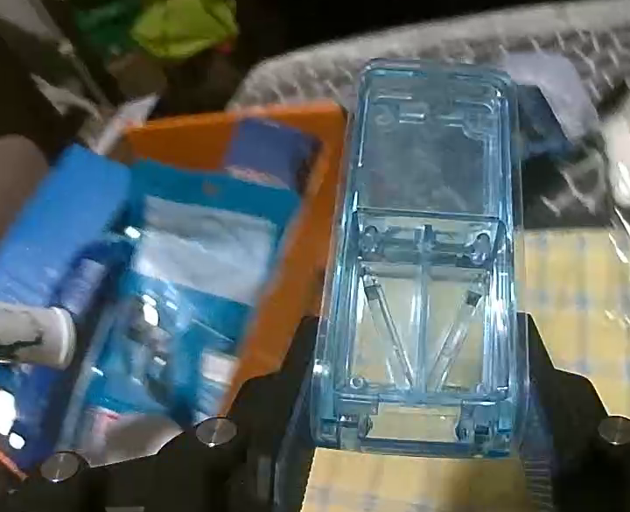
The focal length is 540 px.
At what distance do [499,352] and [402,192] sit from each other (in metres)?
0.040

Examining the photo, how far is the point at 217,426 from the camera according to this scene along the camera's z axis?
86 mm

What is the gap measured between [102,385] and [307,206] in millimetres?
166

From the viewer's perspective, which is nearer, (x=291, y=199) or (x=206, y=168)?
(x=291, y=199)

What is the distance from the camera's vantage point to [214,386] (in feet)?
0.907

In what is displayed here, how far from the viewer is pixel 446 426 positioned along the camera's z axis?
9.8cm

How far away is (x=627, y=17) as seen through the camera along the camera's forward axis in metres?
0.430

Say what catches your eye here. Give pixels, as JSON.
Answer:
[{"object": "clear blue plastic case", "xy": [423, 257]}]

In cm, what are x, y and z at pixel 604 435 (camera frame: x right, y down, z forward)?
(4.3, 2.9, 7.2)

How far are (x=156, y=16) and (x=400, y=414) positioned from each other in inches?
54.27

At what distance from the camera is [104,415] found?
298 millimetres

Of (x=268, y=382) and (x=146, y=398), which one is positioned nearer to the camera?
(x=268, y=382)

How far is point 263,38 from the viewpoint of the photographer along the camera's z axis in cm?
121.8

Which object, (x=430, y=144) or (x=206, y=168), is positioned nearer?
(x=430, y=144)

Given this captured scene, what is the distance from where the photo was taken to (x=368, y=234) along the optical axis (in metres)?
0.116

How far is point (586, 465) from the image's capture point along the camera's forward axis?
2.79 inches

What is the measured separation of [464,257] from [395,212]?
0.71 inches

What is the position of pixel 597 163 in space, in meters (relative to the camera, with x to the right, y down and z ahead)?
(0.207, -0.066, 0.354)
